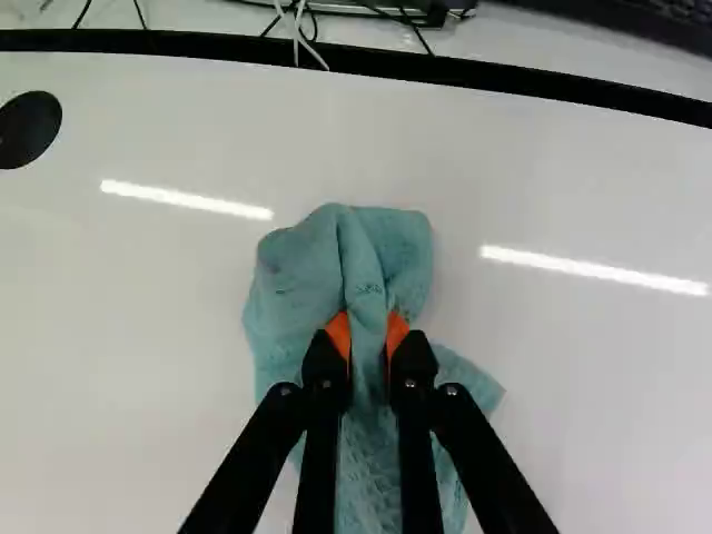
Identify the one closer to the camera: the point at column 364, row 162 or the green towel at pixel column 385, row 249. the green towel at pixel column 385, row 249
Could you tell me how far apart the green towel at pixel column 385, row 249 and the point at column 595, row 303 really are, in mm? A rough figure will do. about 180 millimeters
Report the depth value at the point at column 63, row 147. (Unit: mm) A rough figure will do. about 242 millimeters
Say which is more distant from the camera: the point at column 663, row 241 or the point at column 550, row 23. the point at column 550, row 23
What is the true 3D distance from the point at column 216, row 164 to the point at column 63, row 147, in mm? A rough figure will do. about 155 millimeters
What's the camera's distance to the point at column 63, row 316, in mm? A rough figure will do. about 214 millimeters
If you stretched a string from the point at column 663, row 241 straight to the point at column 63, row 316, how long would it be, in mm? A rough figure will do. about 513 millimeters
